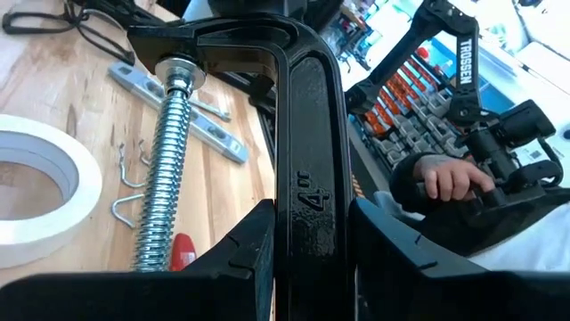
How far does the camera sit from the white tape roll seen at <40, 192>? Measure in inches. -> 9.8 in.
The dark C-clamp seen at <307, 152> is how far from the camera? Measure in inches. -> 4.2 in.
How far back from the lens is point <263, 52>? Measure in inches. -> 4.7 in.
